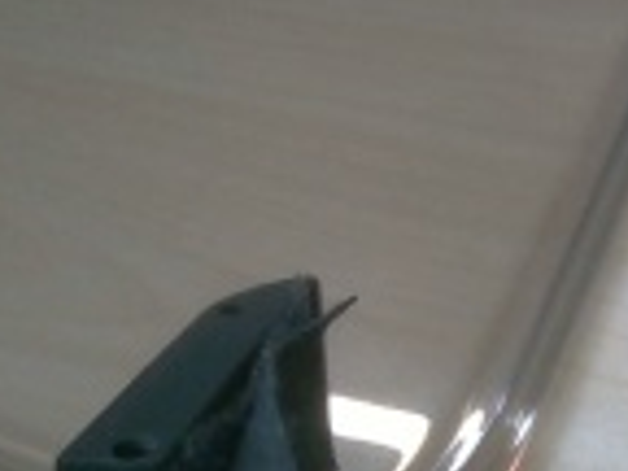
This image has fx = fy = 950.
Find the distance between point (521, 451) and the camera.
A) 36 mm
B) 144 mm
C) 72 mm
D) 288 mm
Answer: B)
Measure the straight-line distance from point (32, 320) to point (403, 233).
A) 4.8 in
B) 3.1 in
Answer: B)
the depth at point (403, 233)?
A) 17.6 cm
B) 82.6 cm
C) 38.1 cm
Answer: A)
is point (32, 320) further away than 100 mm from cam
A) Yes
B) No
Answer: A)
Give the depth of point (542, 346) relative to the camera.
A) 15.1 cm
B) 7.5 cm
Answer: A)
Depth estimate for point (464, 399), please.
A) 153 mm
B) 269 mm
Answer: A)
